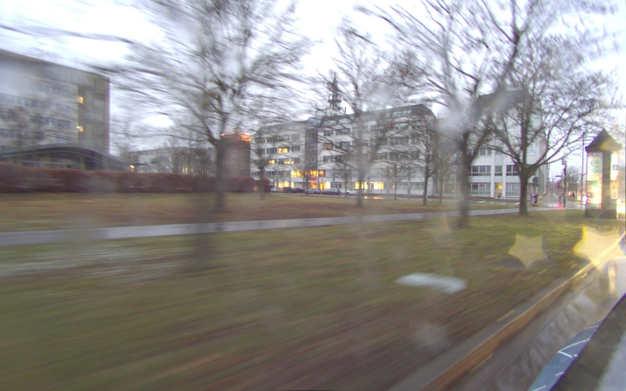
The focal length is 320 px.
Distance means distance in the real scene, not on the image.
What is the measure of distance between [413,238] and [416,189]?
71923 millimetres

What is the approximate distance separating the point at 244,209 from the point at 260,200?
8916 mm

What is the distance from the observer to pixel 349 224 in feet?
39.5

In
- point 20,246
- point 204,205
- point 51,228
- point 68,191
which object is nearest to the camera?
point 20,246

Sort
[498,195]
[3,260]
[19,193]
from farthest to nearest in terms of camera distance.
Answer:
[498,195] → [19,193] → [3,260]

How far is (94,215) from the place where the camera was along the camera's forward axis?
1323cm

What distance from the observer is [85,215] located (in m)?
13.0

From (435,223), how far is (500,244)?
4.67 m

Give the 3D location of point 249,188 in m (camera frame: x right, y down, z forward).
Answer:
(-7.24, -0.38, 39.34)

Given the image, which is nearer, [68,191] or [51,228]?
[51,228]

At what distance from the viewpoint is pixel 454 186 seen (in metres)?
75.8

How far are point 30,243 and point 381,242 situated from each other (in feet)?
26.3

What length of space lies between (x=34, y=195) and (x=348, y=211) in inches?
858

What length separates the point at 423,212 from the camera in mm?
18663

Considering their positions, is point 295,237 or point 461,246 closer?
point 461,246

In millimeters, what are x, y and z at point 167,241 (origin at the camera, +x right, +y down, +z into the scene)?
(-3335, 1137, 7621)

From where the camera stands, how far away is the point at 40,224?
9889mm

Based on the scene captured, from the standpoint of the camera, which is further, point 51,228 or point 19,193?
point 19,193

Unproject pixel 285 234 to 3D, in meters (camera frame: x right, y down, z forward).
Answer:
(-0.64, 1.13, 8.83)

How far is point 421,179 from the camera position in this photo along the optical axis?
75.9 meters

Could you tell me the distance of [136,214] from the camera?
14.3 meters

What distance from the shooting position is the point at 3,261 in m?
5.48

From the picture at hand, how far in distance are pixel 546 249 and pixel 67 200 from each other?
24.5 m
